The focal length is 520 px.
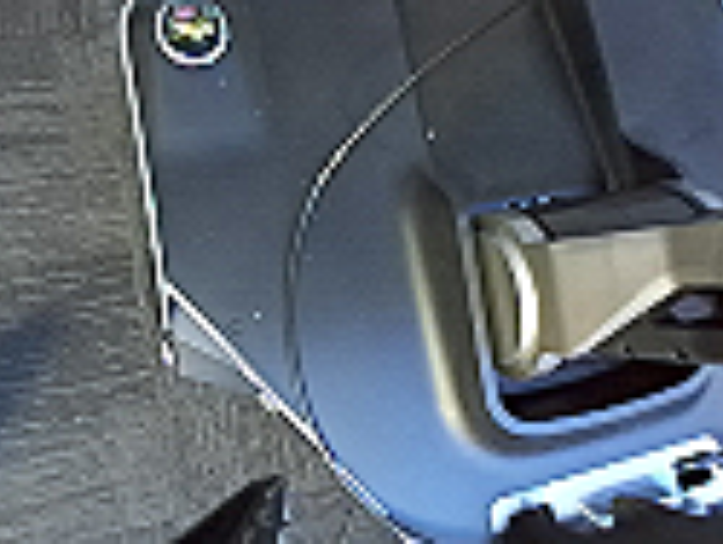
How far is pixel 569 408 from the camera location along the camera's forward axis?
1.393ft

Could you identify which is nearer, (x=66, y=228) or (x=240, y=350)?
(x=240, y=350)

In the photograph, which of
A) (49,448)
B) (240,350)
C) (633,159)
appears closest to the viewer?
(240,350)

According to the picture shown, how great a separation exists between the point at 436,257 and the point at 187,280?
0.633 ft

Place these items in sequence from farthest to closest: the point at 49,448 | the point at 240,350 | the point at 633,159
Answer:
1. the point at 49,448
2. the point at 633,159
3. the point at 240,350

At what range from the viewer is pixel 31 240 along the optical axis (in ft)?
2.06

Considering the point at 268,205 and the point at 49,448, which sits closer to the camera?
the point at 268,205

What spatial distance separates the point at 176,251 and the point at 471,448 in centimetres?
27.7

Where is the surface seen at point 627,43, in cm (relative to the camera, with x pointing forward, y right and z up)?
(51.6, 25.8, 22.2)

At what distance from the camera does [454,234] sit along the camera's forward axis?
1.311 ft

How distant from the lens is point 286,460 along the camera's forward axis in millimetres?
686

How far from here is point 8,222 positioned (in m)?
0.62

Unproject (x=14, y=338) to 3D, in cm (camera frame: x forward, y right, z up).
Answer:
(61.7, -42.5, -8.1)

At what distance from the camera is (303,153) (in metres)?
0.42

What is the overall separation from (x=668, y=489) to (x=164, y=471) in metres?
0.56

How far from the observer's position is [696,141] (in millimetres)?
518

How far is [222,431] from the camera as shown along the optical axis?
2.195 ft

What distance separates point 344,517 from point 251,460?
0.15 m

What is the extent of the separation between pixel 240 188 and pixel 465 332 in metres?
0.21

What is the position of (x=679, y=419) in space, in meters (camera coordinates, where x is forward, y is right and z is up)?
(0.452, 0.275, -0.128)

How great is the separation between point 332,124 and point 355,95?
1.33 inches

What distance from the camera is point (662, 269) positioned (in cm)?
26.9

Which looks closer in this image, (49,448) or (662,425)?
(662,425)
